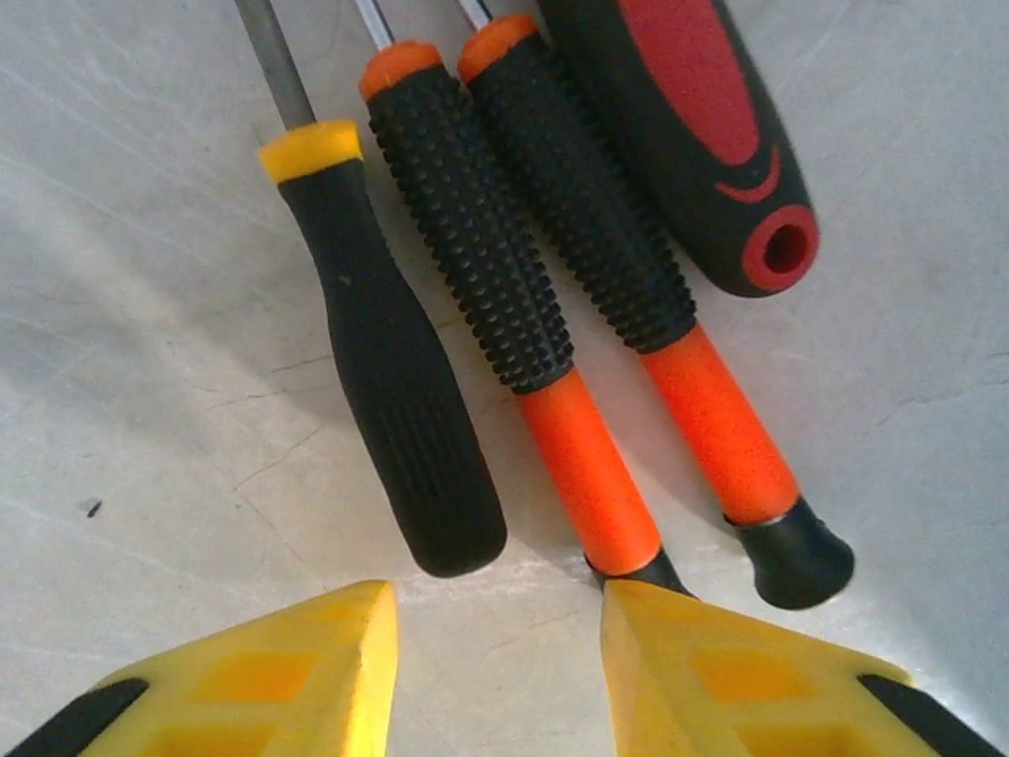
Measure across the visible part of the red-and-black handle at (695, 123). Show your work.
Physical size ≈ 1.8 cm
Opposite edges: (630, 164), (763, 83)
Size in pixels = sqrt((763 - 630)^2 + (164 - 83)^2) = 156 px
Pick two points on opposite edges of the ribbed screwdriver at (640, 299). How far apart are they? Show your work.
Physical size ≈ 1.1 cm
Opposite edges: (608, 319), (682, 276)
Size in pixels = sqrt((682 - 608)^2 + (319 - 276)^2) = 86 px
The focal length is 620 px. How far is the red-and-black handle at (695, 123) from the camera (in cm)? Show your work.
Depth = focal length * physical size / size in pixels = 620 * 1.8 / 156 = 7.2 cm
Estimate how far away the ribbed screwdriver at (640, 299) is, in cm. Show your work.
Depth = focal length * physical size / size in pixels = 620 * 1.1 / 86 = 7.9 cm
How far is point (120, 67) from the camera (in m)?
0.079
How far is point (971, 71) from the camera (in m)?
0.089
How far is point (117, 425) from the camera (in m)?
0.092
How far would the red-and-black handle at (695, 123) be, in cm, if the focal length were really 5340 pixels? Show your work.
Depth = focal length * physical size / size in pixels = 5340 * 1.8 / 156 = 61.6 cm
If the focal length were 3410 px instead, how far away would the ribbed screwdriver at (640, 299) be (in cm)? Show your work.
Depth = focal length * physical size / size in pixels = 3410 * 1.1 / 86 = 43.6 cm
